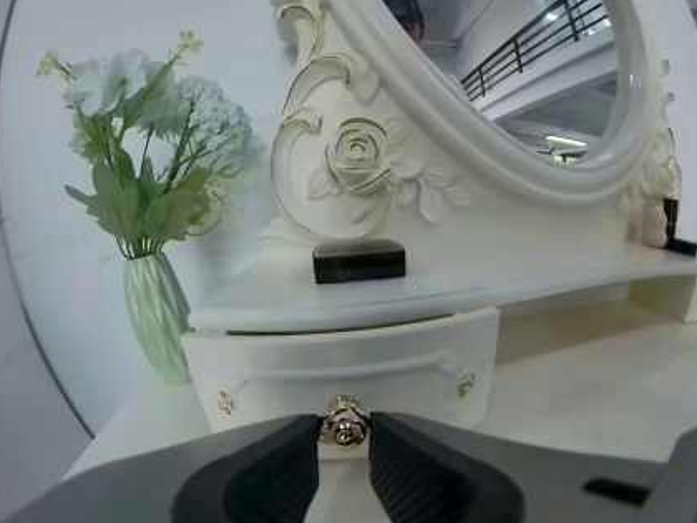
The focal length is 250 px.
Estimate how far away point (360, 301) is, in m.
0.137
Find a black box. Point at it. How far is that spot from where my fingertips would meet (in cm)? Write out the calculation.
Where the fingertips would meet: at (357, 403), depth: about 11.0 cm
Black box: at (359, 259), depth: about 16.2 cm
Forward = object depth - fingertip depth = 16.2 - 11.0 = 5.2 cm
Right of the fingertips: about 0.4 cm
Down from the fingertips: about -7.3 cm
Straight-line distance = sqrt(forward^2 + right^2 + down^2) = sqrt(5.2^2 + 0.4^2 + (-7.3)^2) = 9.0 cm
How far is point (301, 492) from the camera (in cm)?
8.2
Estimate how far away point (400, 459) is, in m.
0.079
